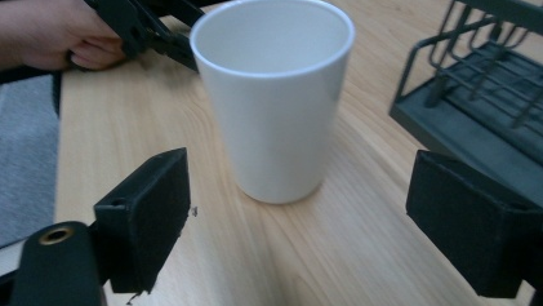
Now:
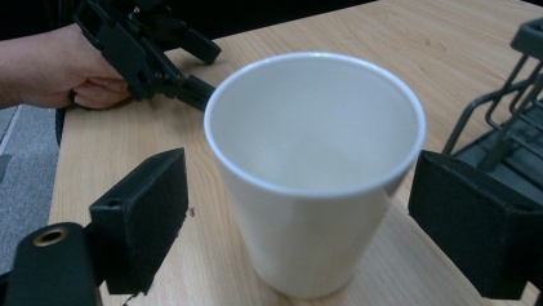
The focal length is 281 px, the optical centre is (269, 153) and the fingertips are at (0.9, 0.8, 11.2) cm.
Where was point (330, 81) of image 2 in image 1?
[289, 19]
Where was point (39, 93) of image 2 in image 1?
[38, 53]
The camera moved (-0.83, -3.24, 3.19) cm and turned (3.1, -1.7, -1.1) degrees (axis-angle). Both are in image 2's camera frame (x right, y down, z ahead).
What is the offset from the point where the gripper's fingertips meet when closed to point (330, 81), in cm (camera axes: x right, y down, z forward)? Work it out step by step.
Same point in image 1: (289, 19)
Lens distortion: small
Corrected for the turn = (289, 19) rotated by (-3.1, 1.7, 1.1) degrees = (299, 37)
Parallax in y = 37 - 81 = -44 px
Pixels from centre = 37 - 153 = -116 px
Depth = (focal length · move down - pixels from centre · move ahead) / parallax = (281 · (-3.24) - (-116) · 3.19) / (-44) = (-910.44 - (-370.04)) / (-44) = -540.4 / (-44) = 12.3 cm
Right of the camera = (x - centre x) · depth / focal length = (330 - 269) · 12.3 / 281 = 2.7 cm
Down from the camera = (y - centre y) · depth / focal length = (81 - 153) · 12.3 / 281 = -3.2 cm
Offset = (right, down, depth) - fingertips = (2.7, -3.2, 12.3) - (0.9, 0.8, 11.2) = (1.8, -4.0, 1.1) cm
Would closing now pinch that exact spot? no
